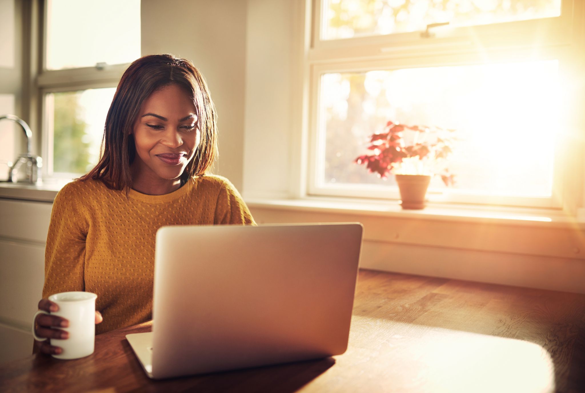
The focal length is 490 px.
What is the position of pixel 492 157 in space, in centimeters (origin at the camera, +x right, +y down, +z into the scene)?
(77, -15, 188)

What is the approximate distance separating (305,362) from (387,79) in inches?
60.4

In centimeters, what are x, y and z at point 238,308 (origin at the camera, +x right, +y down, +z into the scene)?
(-8, 16, 69)

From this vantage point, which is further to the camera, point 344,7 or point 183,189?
point 344,7

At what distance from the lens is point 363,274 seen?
5.43 ft

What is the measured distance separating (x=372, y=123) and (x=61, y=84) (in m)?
2.06

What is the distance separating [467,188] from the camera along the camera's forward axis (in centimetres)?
192

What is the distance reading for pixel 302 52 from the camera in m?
2.13

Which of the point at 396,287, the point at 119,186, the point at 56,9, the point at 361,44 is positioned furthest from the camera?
the point at 56,9

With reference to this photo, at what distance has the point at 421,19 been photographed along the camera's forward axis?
1.96 m

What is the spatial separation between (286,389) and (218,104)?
169cm

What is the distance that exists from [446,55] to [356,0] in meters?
0.48

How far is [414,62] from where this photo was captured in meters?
1.96

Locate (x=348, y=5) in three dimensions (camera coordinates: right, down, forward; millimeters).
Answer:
(241, -829, 2107)

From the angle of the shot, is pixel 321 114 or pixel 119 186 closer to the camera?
pixel 119 186

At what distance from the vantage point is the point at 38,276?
221 centimetres

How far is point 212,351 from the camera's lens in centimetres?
69

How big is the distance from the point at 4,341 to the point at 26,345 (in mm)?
172

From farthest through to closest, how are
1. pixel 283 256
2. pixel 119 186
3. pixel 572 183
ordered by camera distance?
pixel 572 183
pixel 119 186
pixel 283 256

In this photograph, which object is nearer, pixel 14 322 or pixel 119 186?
pixel 119 186

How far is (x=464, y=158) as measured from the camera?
1.92m

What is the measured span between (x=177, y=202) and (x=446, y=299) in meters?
0.75

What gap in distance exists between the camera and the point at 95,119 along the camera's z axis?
2959mm
